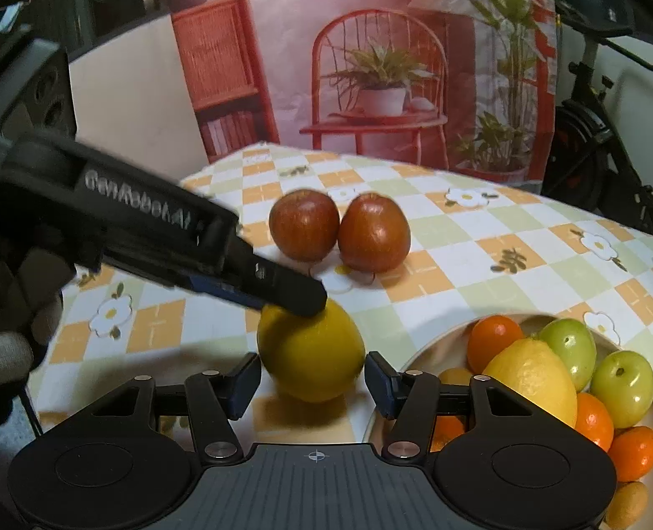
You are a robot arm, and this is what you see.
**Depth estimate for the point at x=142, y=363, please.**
202 mm

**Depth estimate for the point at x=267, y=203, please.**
385 mm

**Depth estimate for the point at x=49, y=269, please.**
90 mm

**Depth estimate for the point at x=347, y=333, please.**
131 mm

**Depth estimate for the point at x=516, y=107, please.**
830 mm

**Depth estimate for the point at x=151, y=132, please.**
977 mm

